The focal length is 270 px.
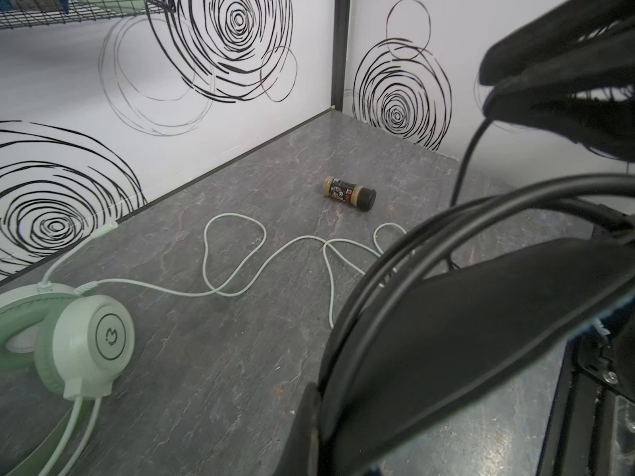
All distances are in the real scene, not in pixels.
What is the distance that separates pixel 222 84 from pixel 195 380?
1.793 ft

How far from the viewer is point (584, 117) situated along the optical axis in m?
0.104

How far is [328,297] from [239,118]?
48.0 cm

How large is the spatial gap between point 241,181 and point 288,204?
131 millimetres

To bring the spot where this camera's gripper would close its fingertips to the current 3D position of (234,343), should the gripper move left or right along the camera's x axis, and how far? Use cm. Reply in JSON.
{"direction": "left", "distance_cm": 11.8}

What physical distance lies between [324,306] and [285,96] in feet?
1.855

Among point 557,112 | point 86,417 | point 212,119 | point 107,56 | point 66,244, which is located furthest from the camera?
point 212,119

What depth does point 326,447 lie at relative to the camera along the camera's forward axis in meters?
0.068

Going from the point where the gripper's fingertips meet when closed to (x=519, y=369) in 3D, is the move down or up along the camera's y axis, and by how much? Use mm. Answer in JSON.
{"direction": "up", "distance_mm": 27}

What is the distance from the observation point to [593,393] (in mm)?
321

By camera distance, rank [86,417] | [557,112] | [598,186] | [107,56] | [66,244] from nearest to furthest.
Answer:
[598,186], [557,112], [86,417], [107,56], [66,244]

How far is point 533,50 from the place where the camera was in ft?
0.308

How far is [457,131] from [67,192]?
2.772ft

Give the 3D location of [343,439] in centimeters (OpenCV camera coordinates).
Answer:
(0.6, 4.4, 6.2)

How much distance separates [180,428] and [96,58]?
1.712 ft

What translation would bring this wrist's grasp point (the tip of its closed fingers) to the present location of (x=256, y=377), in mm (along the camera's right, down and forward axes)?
(-82, 116, 252)

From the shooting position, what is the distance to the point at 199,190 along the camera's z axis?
0.583 m

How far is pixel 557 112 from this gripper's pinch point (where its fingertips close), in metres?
0.134

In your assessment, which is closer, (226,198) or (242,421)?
(242,421)

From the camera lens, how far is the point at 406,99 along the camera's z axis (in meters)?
0.729

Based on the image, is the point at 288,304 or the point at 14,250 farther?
the point at 14,250

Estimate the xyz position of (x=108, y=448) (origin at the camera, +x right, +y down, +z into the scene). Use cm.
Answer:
(-23.2, 21.8, 30.1)

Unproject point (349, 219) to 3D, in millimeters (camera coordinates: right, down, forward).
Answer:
(65, -34, 528)

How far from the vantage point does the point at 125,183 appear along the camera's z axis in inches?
21.46

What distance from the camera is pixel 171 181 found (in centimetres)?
60.8

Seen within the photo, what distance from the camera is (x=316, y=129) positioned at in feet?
2.472

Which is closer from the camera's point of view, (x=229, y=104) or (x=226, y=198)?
(x=226, y=198)
